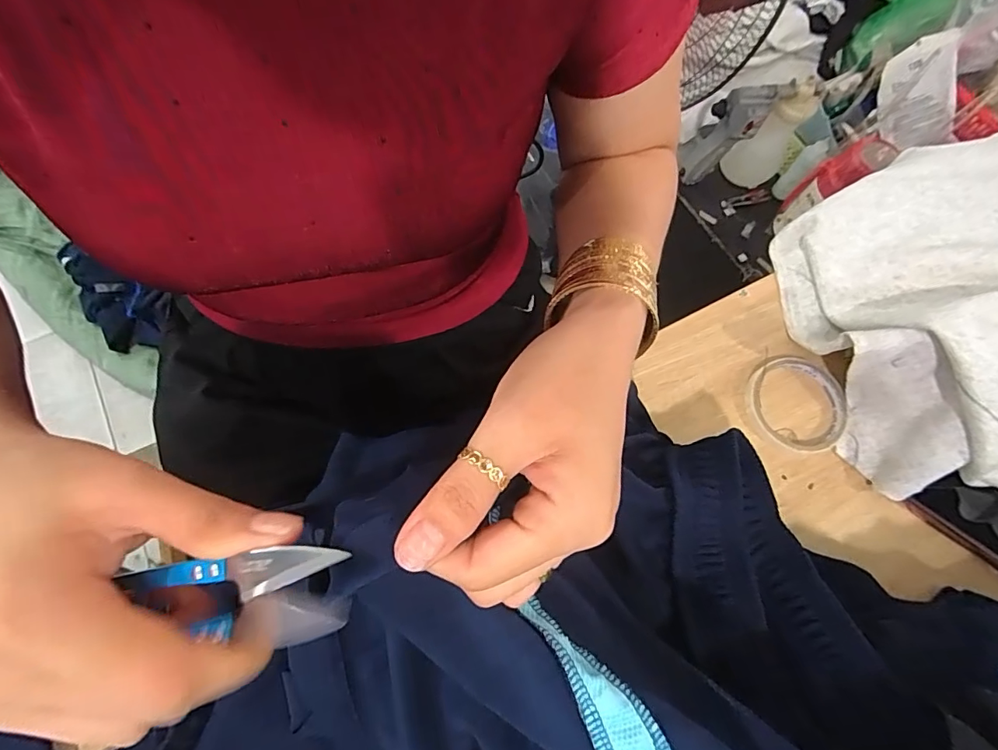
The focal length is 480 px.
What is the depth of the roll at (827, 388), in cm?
43.0
